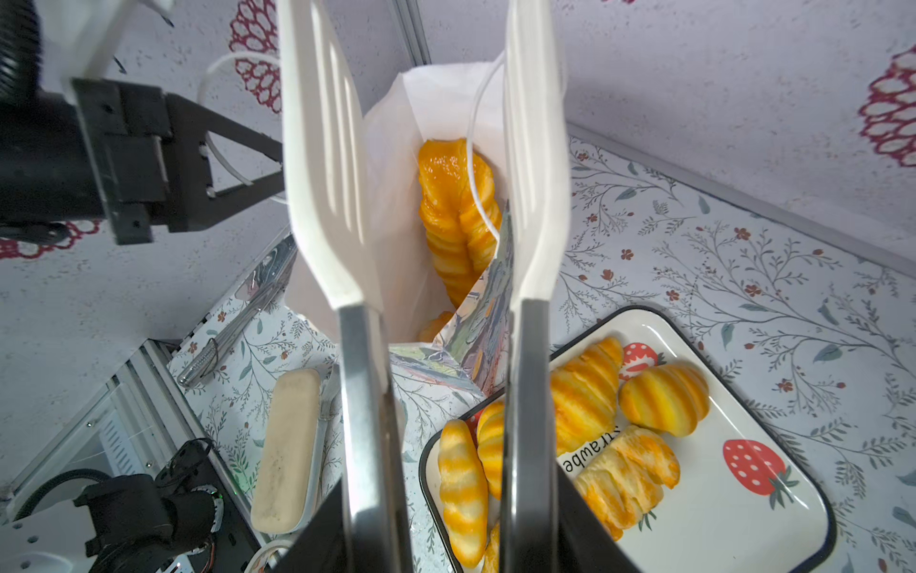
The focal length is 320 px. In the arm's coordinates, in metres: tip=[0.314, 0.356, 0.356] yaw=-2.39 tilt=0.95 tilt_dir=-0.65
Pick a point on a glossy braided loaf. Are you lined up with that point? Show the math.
Glossy braided loaf: at (456, 213)
Spot straight below the gripper: (516, 452)
Gap right in the picture ≈ -0.037 m
Gap up in the picture ≈ 0.224 m
Picture right, in the arm's axes = (cos(yaw), sin(yaw)) = (cos(-2.39), sin(-2.39)) = (-0.731, -0.683)
Picture up, in the arm's axes = (-sin(yaw), cos(yaw)) = (0.683, -0.731)
Move = gap right * picture right + gap up * picture up = -0.037 * (-0.731, -0.683) + 0.224 * (0.683, -0.731) = (0.180, -0.138) m
Goal = tip + move = (0.314, 0.356) + (0.180, -0.138) = (0.494, 0.218) m
Distance to move = sqrt(0.180^2 + (-0.138)^2) = 0.227 m
Lined up (within 0.02 m)? 0.227 >= 0.02, so no
